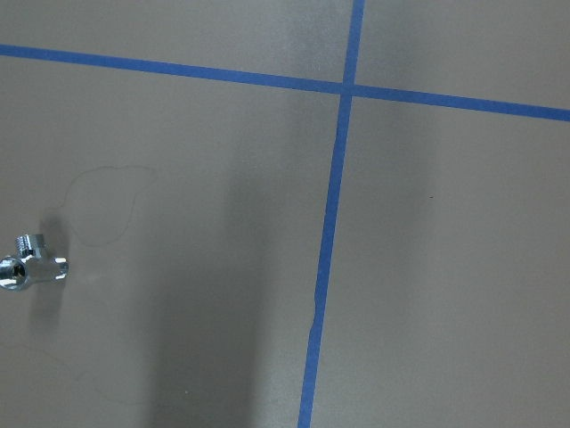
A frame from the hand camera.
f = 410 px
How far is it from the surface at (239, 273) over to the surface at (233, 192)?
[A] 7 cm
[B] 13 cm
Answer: A
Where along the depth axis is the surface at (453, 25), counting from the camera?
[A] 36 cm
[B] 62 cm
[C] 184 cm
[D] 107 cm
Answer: A
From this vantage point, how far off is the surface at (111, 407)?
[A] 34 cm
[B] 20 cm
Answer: A
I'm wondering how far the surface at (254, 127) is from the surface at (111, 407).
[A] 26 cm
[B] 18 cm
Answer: A
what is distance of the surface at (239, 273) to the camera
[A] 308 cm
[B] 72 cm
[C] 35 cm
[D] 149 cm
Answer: C
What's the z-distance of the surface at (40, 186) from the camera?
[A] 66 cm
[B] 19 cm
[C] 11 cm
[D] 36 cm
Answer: D
